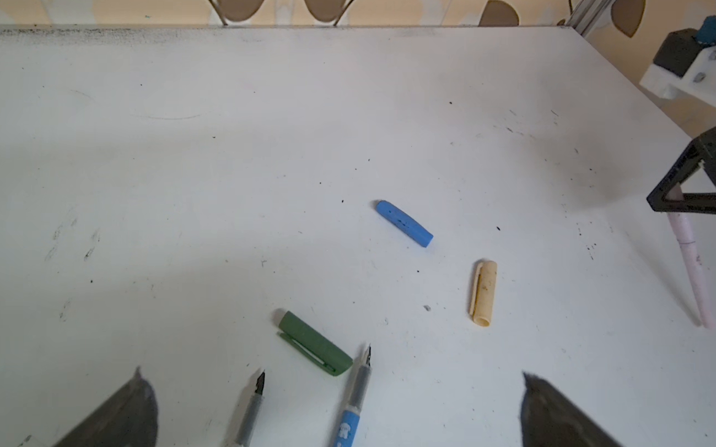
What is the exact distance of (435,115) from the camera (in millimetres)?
454

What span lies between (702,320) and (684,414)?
0.349ft

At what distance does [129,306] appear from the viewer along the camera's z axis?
0.258m

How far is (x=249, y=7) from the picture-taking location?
1.538 feet

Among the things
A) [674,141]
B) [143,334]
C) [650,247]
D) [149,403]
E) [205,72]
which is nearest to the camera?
[149,403]

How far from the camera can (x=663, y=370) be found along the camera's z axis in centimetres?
34.6

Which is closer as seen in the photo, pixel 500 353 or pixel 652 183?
pixel 500 353

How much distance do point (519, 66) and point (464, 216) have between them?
12.82 inches

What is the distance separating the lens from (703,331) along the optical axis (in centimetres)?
38.0

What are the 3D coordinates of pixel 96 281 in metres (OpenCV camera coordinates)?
(-0.188, 0.038, 0.260)

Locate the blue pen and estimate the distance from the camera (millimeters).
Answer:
(341, 445), 243 millimeters

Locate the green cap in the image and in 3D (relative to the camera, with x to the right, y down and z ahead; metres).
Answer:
[315,344], at (-0.031, 0.079, 0.269)

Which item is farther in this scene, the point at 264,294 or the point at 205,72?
the point at 205,72

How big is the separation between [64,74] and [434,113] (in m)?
0.404

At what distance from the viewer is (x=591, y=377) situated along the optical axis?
32.4 cm

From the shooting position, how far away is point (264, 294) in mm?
287

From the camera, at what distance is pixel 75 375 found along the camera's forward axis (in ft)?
0.756

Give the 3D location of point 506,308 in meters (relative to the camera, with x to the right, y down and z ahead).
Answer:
(0.128, 0.068, 0.337)

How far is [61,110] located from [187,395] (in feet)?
0.899
